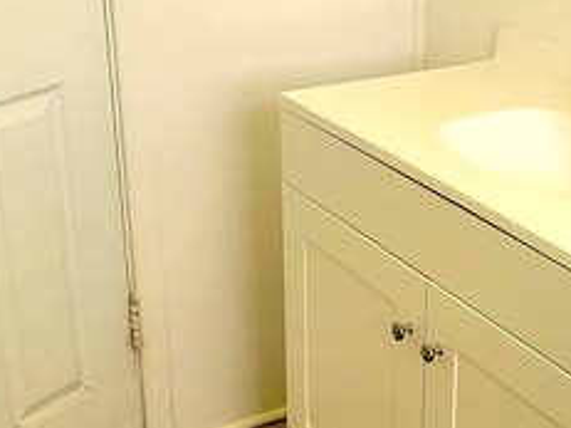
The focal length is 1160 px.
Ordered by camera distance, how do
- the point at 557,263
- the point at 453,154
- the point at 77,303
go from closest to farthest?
the point at 557,263 < the point at 453,154 < the point at 77,303

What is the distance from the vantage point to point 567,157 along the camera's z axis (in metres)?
1.79

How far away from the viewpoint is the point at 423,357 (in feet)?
5.36

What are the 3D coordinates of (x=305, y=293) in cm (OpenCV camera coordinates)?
(3, 14, 199)

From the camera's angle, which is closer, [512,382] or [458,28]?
[512,382]

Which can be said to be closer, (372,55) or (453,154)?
(453,154)

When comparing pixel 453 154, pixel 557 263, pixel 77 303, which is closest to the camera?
pixel 557 263

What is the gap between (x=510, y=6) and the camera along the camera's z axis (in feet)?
6.72

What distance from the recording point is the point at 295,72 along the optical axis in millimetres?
2253

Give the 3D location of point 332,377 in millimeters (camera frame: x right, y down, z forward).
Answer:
(80, 277, 1960)

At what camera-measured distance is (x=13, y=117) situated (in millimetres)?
1934

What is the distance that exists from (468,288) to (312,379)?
1.92 feet

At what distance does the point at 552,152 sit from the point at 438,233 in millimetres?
352

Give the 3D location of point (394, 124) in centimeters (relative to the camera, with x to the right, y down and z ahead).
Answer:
(17, -13, 176)

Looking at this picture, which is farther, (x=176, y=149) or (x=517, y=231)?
(x=176, y=149)

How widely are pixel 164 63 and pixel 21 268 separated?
17.5 inches

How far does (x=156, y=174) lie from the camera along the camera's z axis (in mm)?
2183

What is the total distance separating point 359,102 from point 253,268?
1.92 feet

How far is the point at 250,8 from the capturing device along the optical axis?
7.11 ft

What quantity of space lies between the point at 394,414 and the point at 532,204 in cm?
48

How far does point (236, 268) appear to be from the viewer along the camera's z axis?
7.65ft

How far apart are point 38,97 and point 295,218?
466mm

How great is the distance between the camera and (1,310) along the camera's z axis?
78.5 inches
